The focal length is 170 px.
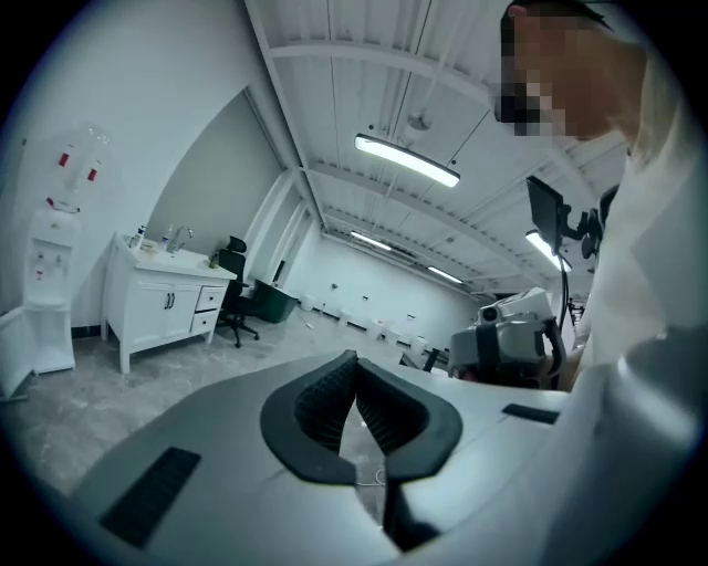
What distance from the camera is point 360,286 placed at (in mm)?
3393

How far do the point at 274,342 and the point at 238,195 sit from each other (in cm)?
166.5

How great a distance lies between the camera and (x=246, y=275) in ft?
5.967

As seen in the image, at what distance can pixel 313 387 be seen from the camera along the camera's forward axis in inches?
2.79

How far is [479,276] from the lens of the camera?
10.148 ft

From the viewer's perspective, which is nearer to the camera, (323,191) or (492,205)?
(492,205)

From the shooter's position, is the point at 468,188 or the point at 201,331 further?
the point at 468,188

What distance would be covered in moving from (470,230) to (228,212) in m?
3.090

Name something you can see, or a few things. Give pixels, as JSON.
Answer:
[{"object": "white water dispenser", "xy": [50, 276]}]

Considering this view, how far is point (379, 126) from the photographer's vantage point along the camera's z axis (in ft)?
4.299

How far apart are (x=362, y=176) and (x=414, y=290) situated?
8.012ft

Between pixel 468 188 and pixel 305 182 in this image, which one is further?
pixel 305 182

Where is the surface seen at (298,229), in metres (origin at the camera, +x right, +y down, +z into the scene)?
(-0.968, -0.857, 2.723)

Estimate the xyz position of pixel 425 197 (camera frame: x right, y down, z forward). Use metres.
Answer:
(0.967, -1.124, 2.058)

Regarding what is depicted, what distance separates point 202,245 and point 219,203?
41.0 centimetres

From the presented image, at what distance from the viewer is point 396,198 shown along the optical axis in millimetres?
2152

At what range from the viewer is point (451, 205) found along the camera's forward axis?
197.9cm

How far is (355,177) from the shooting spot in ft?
6.969
